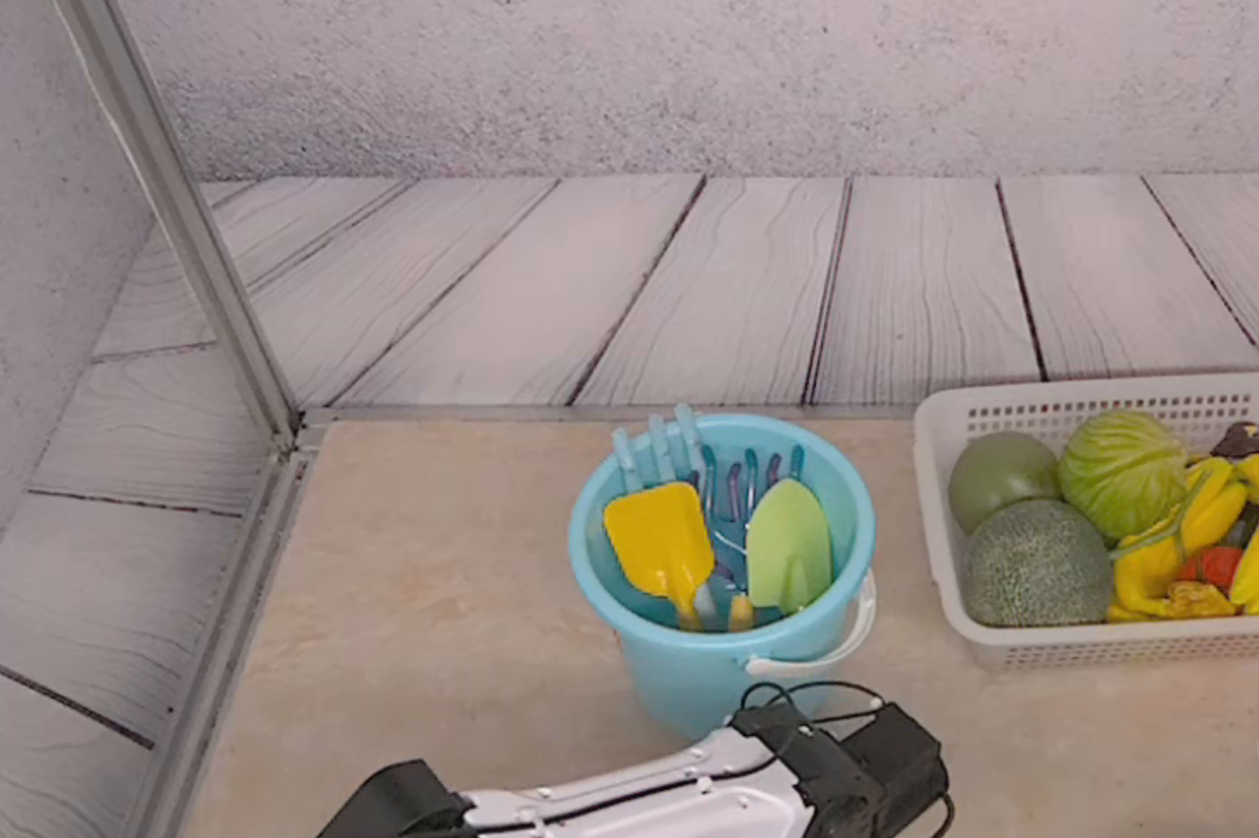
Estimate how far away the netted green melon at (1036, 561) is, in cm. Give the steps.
True size ≈ 9.7 cm
Endpoints: (1036, 497), (1036, 625)
Size in pixels = 625 - 497 = 128 px
Focal length ≈ 1300 px
Distance = focal length · true size / size in pixels = 1300 · 9.7 / 128 = 98.5 cm
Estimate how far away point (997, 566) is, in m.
0.98
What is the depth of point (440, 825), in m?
0.50
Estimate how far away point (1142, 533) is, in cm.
103.9
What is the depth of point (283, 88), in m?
1.02
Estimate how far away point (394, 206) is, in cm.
110.5
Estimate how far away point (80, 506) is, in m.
0.96
